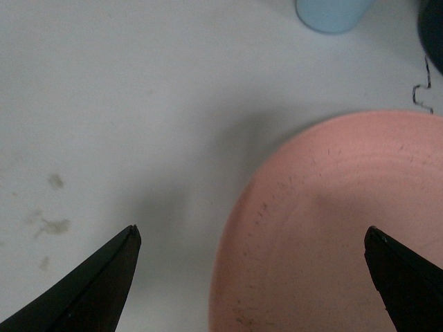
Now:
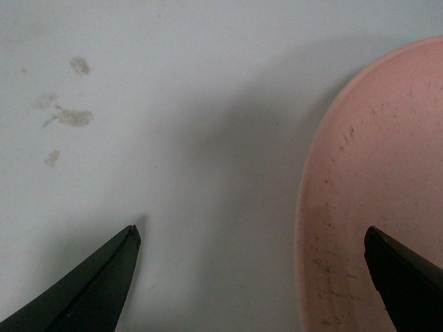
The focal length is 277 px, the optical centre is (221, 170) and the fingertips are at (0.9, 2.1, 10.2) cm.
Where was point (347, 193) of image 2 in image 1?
[265, 257]
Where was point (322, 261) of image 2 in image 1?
[244, 317]
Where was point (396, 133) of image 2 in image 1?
[305, 196]
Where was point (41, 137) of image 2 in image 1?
[34, 248]
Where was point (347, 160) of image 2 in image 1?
[262, 232]
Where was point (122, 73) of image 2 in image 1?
[89, 182]
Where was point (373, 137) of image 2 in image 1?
[285, 206]
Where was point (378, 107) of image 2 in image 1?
[286, 180]
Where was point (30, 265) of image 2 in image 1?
out of view
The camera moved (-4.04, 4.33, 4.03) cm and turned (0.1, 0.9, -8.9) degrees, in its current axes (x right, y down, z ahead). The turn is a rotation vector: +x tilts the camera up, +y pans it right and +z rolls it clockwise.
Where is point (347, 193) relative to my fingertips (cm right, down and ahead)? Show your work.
Match in image 1: (265, 257)
Lens distortion: small
Without the rotation = (265, 257) rotated by (-0.1, -0.9, 8.9) degrees = (247, 263)
Shift in x = 247 − 347 = -100 px
Pixels from centre = 247 − 221 = 26 px
Depth = (focal length × move right − pixels from centre × move ahead) / shift = (277 × (-4.04) − 26 × 4.03) / (-100) = (-1119.08 − 104.78) / (-100) = -1223.86 / (-100) = 12.2 cm
Right of the camera = (x − centre x) × depth / focal length = (347 − 221) × 12.2 / 277 = 5.5 cm
Down from the camera = (y − centre y) × depth / focal length = (193 − 170) × 12.2 / 277 = 1.0 cm
From the fingertips = (right, down, depth) − fingertips = (5.5, 1.0, 12.2) − (0.9, 2.1, 10.2) = (4.6, -1.1, 2.0) cm
Between the fingers? no
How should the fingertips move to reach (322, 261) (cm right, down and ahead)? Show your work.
Match in image 1: (244, 317)
Lens distortion: small
Without the rotation = (244, 317) rotated by (-0.1, -0.9, 8.9) degrees = (217, 319)
Shift in x = 217 − 322 = -105 px
Pixels from centre = 217 − 221 = -4 px
Depth = (focal length × move right − pixels from centre × move ahead) / shift = (277 × (-4.04) − (-4) × 4.03) / (-105) = (-1119.08 − (-16.12)) / (-105) = -1102.96 / (-105) = 10.5 cm
Right of the camera = (x − centre x) × depth / focal length = (322 − 221) × 10.5 / 277 = 3.8 cm
Down from the camera = (y − centre y) × depth / focal length = (261 − 170) × 10.5 / 277 = 3.4 cm
From the fingertips = (right, down, depth) − fingertips = (3.8, 3.4, 10.5) − (0.9, 2.1, 10.2) = (2.9, 1.3, 0.3) cm
Between the fingers? maybe
